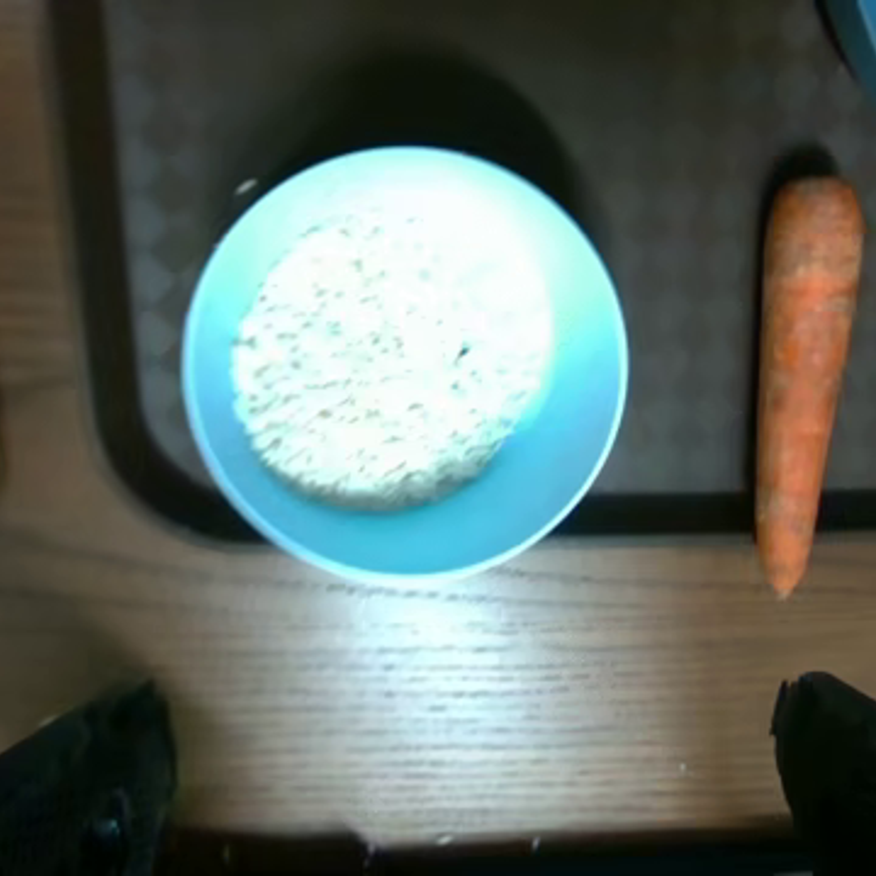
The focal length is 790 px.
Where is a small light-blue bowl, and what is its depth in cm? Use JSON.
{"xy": [444, 538], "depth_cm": 24.2}
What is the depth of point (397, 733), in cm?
30.1
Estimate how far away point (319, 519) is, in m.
0.24
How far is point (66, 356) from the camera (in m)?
0.25
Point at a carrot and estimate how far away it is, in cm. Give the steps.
Location: (816, 217)
Edge pixels: (781, 595), (819, 178)
Span in the image = √((819 - 781)² + (595 - 178)²) = 419 px
True span ≈ 13.3 cm
Depth = focal length × true span / span in the image = 790 × 13.3 / 419 = 25.1 cm
